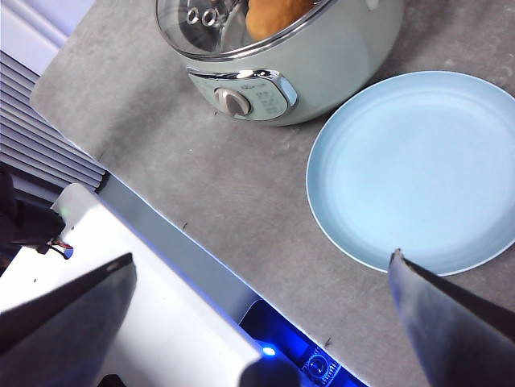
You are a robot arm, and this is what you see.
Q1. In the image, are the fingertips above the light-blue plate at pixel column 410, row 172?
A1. No.

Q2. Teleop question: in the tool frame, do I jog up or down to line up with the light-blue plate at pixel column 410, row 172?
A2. The gripper should go down.

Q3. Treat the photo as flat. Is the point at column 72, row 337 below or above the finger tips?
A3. In the photo, the point at column 72, row 337 is below the finger tips.

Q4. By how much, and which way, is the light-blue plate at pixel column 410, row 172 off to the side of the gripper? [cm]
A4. 14.1 cm right, roughly.

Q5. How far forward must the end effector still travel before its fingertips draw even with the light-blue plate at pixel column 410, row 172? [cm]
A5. The light-blue plate at pixel column 410, row 172 is 21.6 cm ahead.

